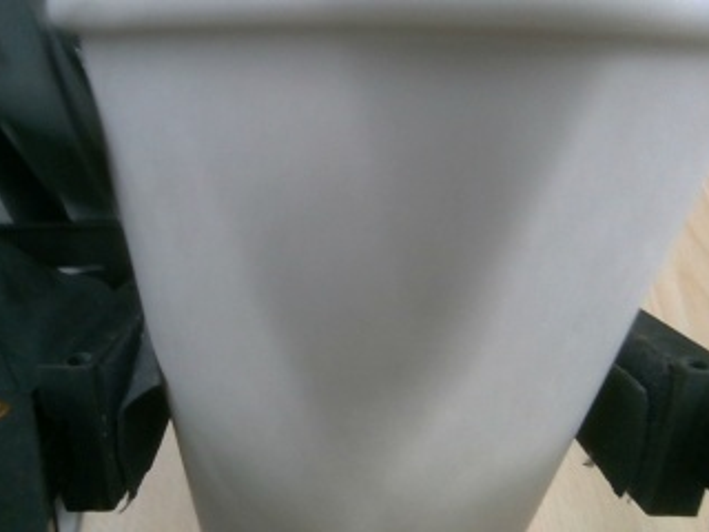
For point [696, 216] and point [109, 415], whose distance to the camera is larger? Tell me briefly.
Point [696, 216], I'd say.
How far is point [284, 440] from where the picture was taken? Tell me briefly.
Depth: 6.2 cm.
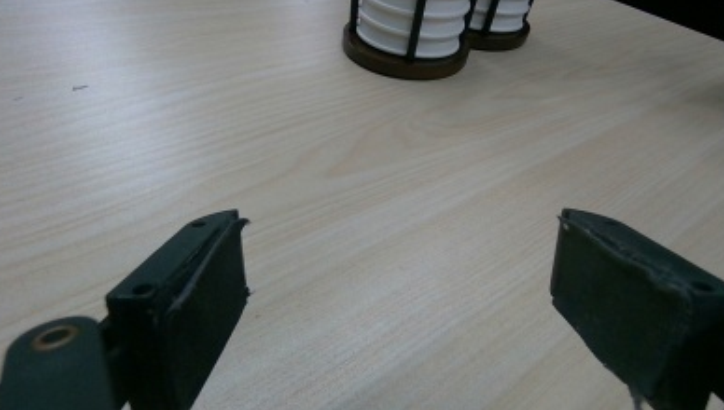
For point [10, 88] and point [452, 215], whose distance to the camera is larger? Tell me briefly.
Point [10, 88], I'd say.
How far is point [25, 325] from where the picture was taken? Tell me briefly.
Depth: 14.0 cm.
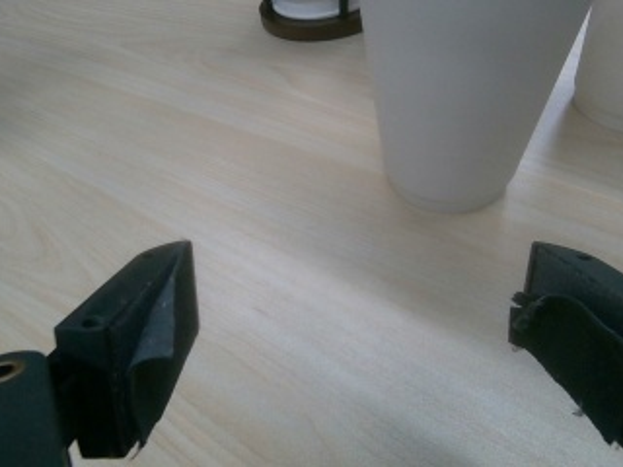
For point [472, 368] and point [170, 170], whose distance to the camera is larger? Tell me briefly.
Point [170, 170], I'd say.
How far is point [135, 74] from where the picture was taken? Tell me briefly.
Depth: 33.0 cm.
